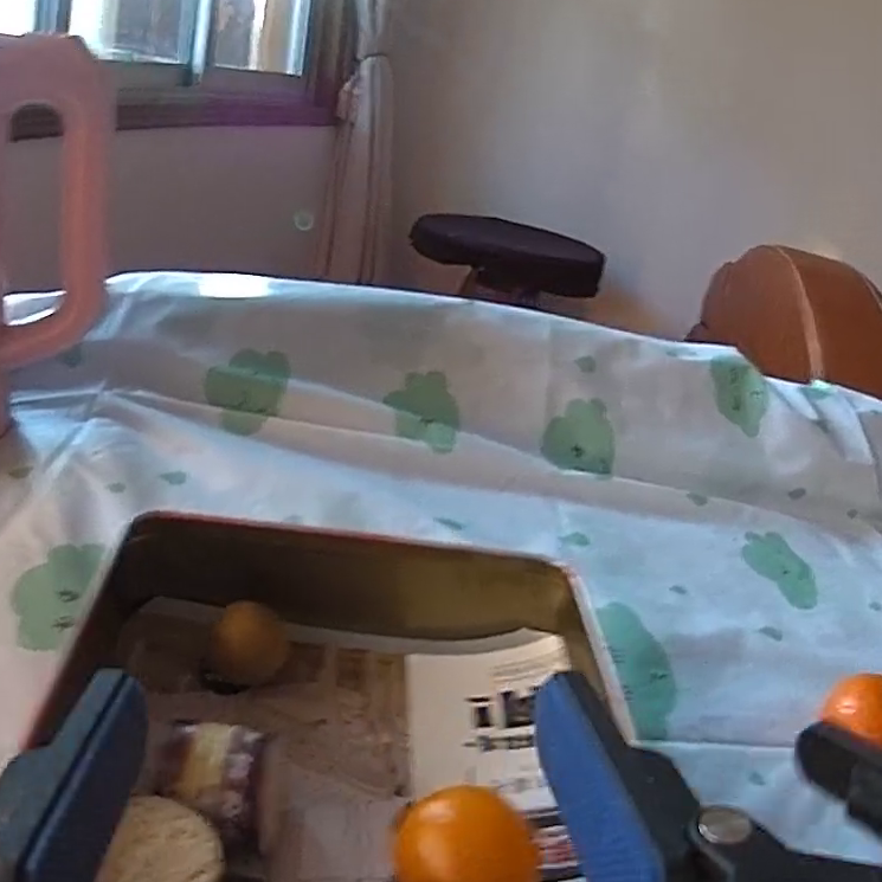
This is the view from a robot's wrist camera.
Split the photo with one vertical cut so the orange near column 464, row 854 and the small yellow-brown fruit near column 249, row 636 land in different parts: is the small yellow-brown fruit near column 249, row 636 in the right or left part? left
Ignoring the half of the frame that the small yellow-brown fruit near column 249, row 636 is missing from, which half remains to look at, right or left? left
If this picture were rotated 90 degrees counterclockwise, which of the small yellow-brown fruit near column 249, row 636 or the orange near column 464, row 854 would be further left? the small yellow-brown fruit
